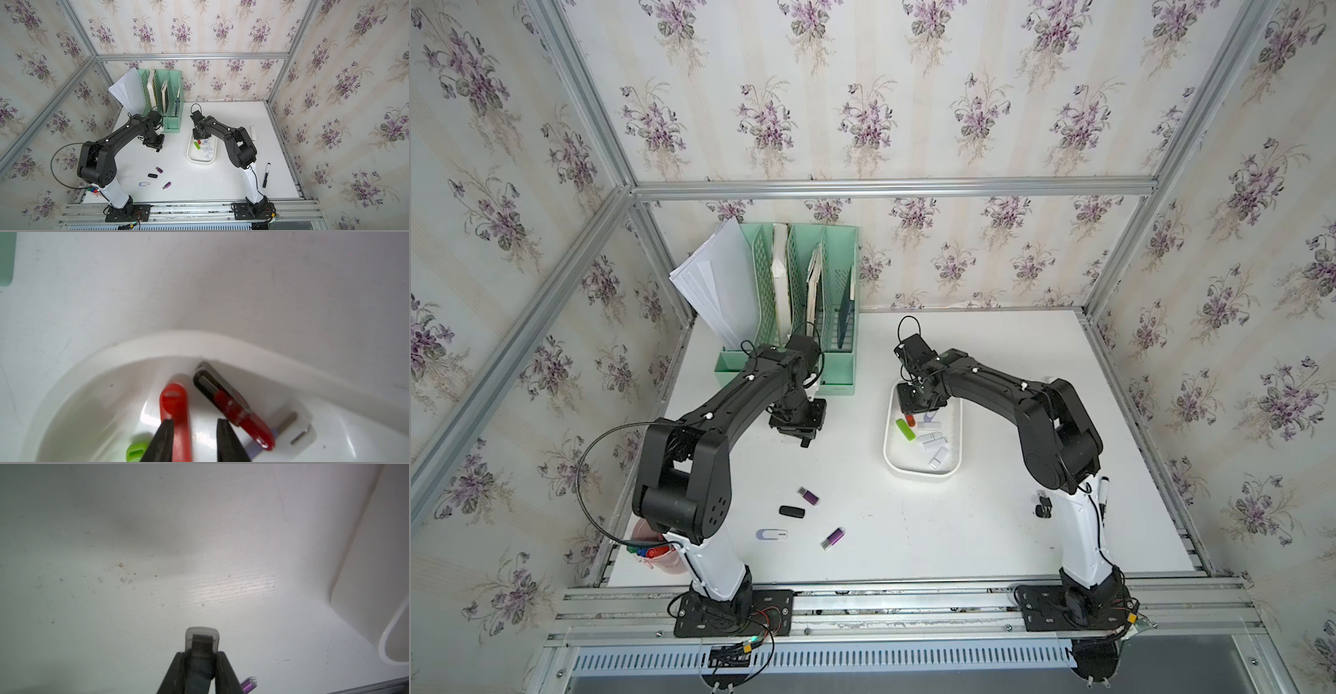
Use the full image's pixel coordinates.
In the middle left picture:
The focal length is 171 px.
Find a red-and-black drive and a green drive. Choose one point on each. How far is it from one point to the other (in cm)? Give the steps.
Red-and-black drive: at (231, 404), depth ≈ 9.7 cm
Green drive: at (135, 454), depth ≈ 11.1 cm
Gap in the image plane ≈ 6.9 cm
Depth gap = 11.1 - 9.7 = 1.4 cm
Straight-line distance = √(gap in the image plane² + depth gap²) = √(6.9² + 1.4²) = 7.0 cm
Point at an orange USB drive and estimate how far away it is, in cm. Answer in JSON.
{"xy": [175, 407], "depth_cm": 10.4}
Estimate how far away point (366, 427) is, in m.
0.104
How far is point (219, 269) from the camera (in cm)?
9.9
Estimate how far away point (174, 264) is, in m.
0.100
